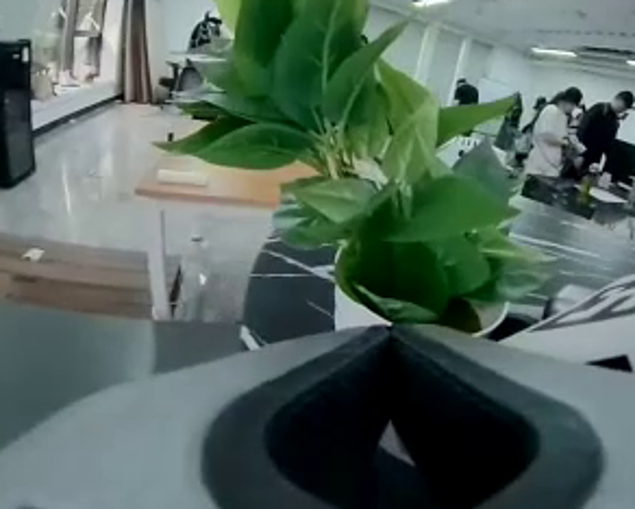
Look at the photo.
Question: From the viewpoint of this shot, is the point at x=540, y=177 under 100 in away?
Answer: yes

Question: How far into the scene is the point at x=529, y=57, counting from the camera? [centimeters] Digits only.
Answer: 390.9

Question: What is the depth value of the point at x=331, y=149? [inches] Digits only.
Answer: 5.2

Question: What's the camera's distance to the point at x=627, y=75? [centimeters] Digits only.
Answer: 294.7

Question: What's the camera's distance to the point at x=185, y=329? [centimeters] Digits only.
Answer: 30.6

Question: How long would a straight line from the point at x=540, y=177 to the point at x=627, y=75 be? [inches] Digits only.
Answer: 157.0

